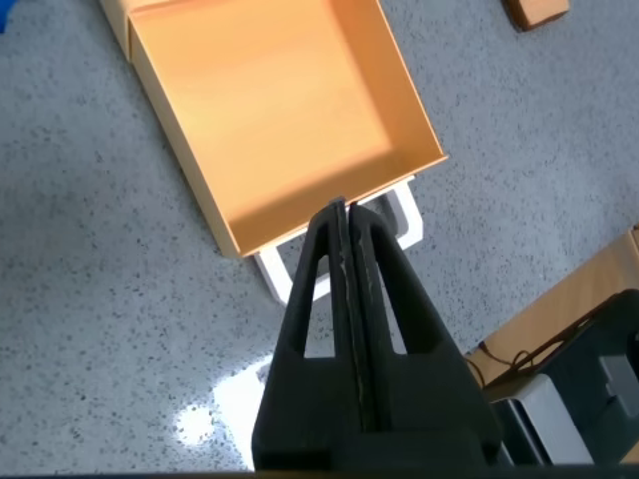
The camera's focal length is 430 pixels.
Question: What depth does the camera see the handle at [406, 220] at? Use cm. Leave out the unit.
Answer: 37.4

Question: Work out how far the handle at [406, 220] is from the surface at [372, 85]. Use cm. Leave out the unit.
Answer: 12.8

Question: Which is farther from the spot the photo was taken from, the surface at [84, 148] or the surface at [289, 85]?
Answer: surface at [289, 85]

